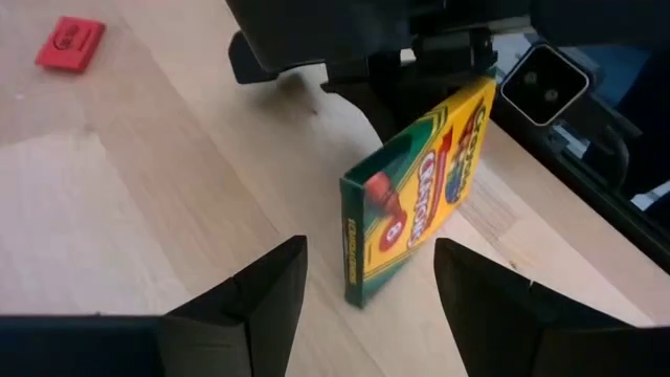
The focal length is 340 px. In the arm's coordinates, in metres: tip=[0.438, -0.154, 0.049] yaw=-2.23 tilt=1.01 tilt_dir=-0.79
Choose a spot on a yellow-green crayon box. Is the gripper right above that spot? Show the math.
Yellow-green crayon box: pixel (419, 199)
Going straight down, the gripper lands at: (342, 296)
Error right in the picture ≈ 0.027 m
Error up in the picture ≈ 0.032 m
Picture right, in the arm's axes = (cos(yaw), sin(yaw)) = (cos(-2.23), sin(-2.23)) = (-0.612, -0.790)
Picture up, in the arm's axes = (-sin(yaw), cos(yaw)) = (0.790, -0.612)
Move = error right × picture right + error up × picture up = 0.027 × (-0.612, -0.790) + 0.032 × (0.790, -0.612) = (0.009, -0.041) m
Target = tip + move = (0.438, -0.154) + (0.009, -0.041) = (0.447, -0.195) m
Distance to move = √(0.009² + (-0.041)²) = 0.042 m
Lined up (within 0.02 m)? 0.042 ≥ 0.02, so no
